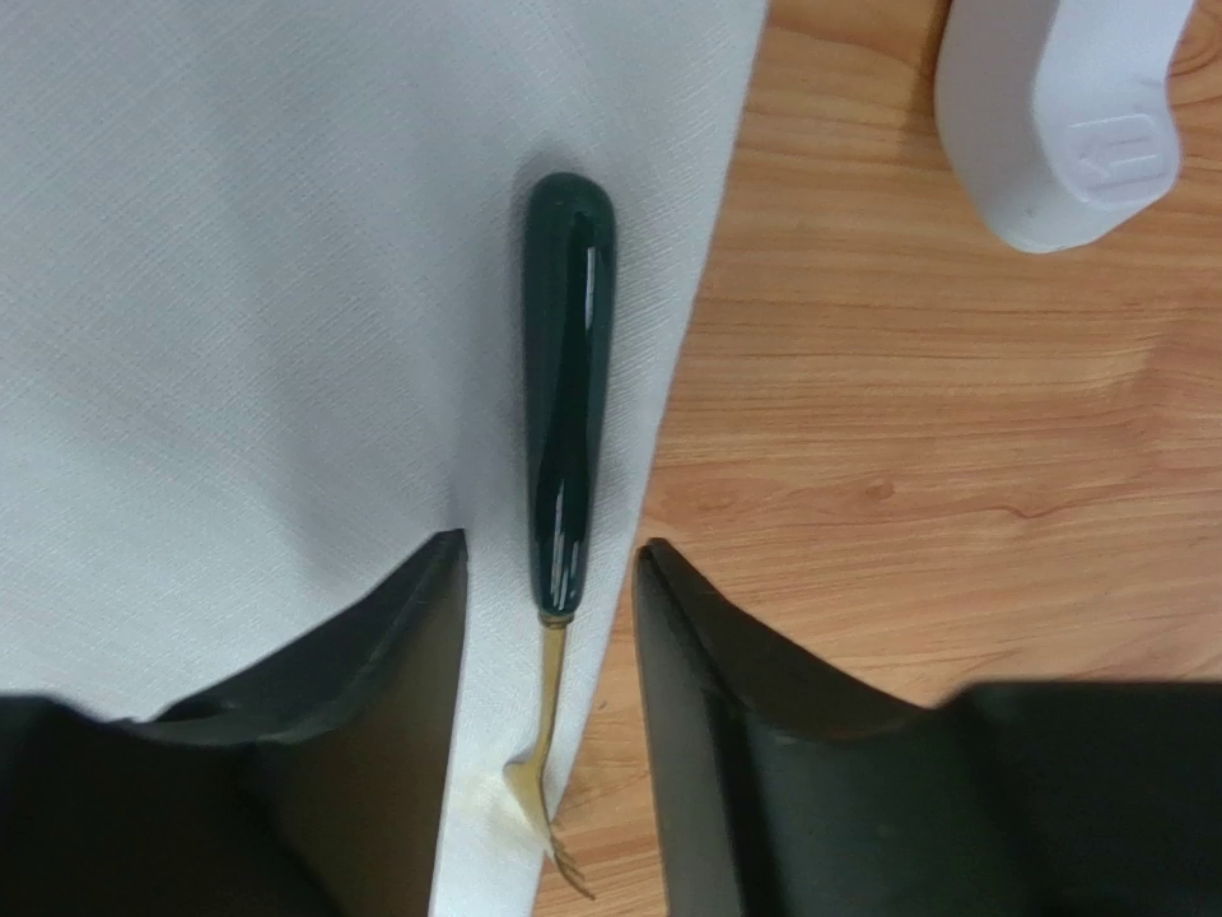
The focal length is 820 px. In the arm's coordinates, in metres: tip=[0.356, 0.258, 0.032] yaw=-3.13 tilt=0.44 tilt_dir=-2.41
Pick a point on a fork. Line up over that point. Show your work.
Fork: pixel (568, 412)
Spot straight below the gripper: (543, 537)
Gap right in the picture ≈ 0.004 m
Gap up in the picture ≈ 0.027 m
Picture right, in the arm's axes = (cos(yaw), sin(yaw)) = (cos(-3.13), sin(-3.13)) = (-1.000, -0.012)
Picture up, in the arm's axes = (-sin(yaw), cos(yaw)) = (0.012, -1.000)
Move = gap right × picture right + gap up × picture up = 0.004 × (-1.000, -0.012) + 0.027 × (0.012, -1.000) = (-0.004, -0.027) m
Target = tip + move = (0.356, 0.258) + (-0.004, -0.027) = (0.352, 0.231) m
Length of the move = √((-0.004)² + (-0.027)²) = 0.027 m
Lined up to begin with (within 0.02 m)? 0.027 ≥ 0.02, so no
